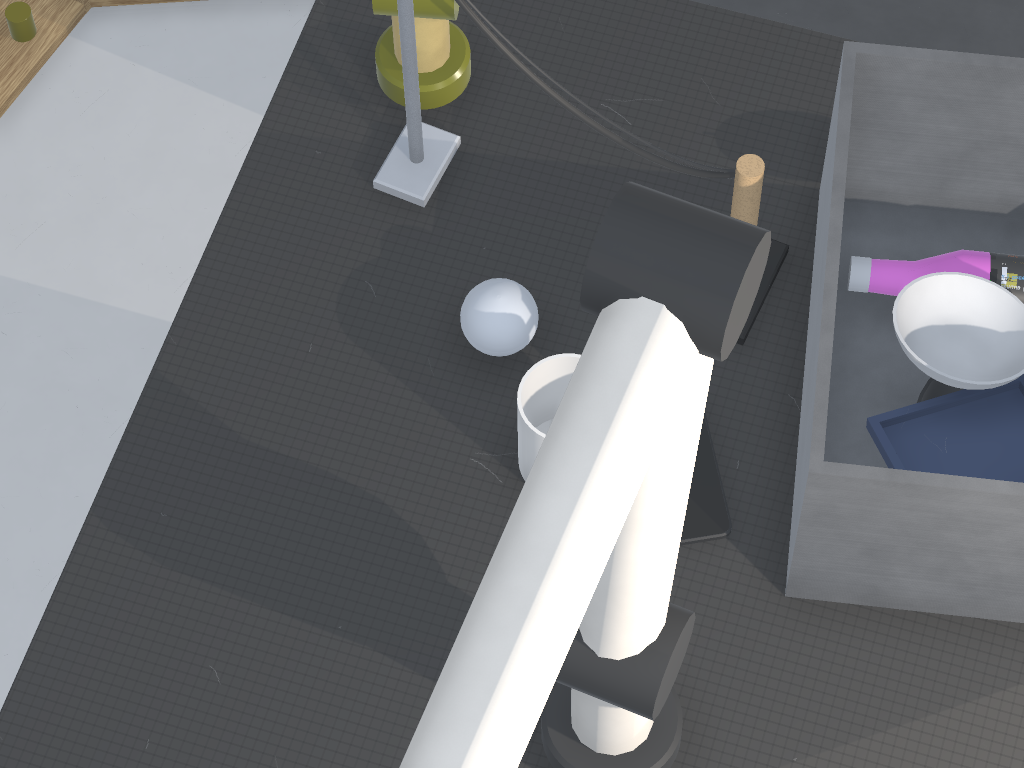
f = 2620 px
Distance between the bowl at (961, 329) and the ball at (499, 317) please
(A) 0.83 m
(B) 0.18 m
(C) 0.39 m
C

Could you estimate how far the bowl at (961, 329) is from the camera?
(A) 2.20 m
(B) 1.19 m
A

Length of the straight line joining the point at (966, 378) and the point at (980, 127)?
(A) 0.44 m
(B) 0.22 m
B

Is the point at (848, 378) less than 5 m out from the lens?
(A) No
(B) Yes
B

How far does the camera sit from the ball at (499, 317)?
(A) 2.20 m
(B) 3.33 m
A

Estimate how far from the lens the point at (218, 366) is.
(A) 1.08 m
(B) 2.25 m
B

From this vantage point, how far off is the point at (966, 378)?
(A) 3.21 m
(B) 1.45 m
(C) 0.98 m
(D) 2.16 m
D

